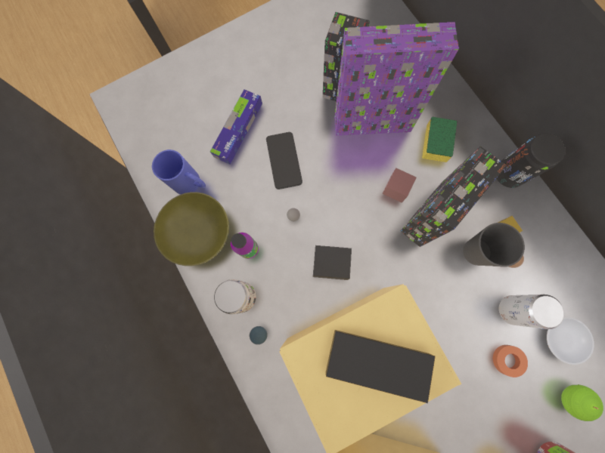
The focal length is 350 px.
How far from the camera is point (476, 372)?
770mm

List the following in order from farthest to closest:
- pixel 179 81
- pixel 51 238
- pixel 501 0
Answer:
pixel 179 81, pixel 501 0, pixel 51 238

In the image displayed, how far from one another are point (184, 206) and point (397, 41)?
0.576 m

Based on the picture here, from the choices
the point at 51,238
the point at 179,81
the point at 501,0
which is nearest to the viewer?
the point at 51,238

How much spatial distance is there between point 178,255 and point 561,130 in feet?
2.983

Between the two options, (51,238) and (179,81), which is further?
(179,81)

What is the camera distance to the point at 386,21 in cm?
96.2

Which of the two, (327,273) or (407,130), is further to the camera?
(407,130)

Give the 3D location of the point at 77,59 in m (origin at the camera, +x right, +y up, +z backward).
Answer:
(-1.315, 0.979, -2.059)

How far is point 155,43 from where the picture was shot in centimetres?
171.4

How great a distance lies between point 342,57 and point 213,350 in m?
0.935

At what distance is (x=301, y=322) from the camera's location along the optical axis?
2.638ft

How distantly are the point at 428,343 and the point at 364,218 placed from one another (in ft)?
1.087

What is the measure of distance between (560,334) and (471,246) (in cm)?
28.1

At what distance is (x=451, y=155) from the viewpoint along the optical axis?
0.835 m

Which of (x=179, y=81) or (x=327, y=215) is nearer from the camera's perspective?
(x=327, y=215)

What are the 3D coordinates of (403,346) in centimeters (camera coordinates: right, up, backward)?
(17.6, -20.9, -61.5)

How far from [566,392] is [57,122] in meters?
1.384

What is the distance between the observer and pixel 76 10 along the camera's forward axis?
213.0 cm

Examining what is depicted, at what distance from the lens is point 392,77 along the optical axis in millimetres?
668

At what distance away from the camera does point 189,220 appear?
858 millimetres

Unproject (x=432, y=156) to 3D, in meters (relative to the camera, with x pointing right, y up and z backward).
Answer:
(0.316, 0.170, -0.855)

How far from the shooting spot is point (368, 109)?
779mm
